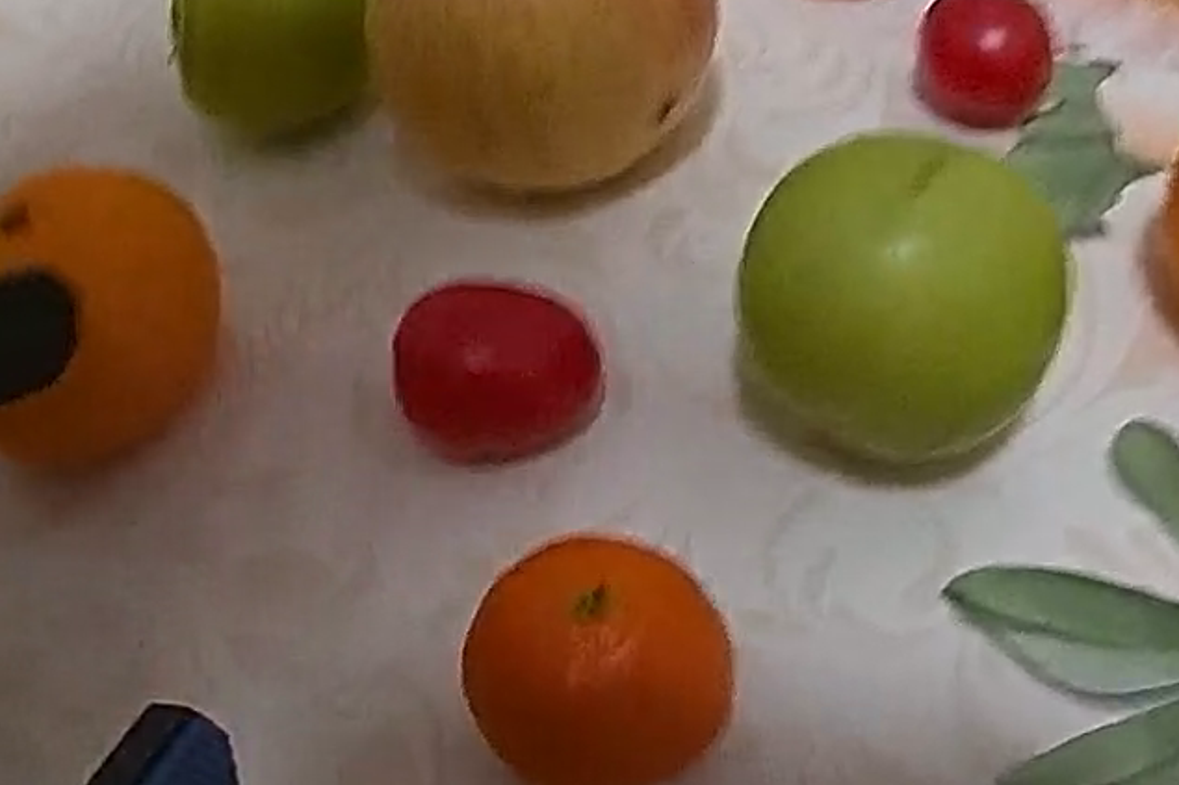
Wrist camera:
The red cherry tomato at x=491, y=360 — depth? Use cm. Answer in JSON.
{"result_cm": 18.0}

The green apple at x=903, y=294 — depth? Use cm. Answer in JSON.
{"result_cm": 15.7}

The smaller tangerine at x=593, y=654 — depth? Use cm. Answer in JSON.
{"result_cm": 13.8}

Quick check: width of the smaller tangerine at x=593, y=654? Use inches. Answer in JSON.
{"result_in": 1.4}

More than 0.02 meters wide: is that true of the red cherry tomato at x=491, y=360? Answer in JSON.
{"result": true}

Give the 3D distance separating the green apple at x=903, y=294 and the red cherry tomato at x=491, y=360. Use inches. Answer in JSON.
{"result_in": 2.6}

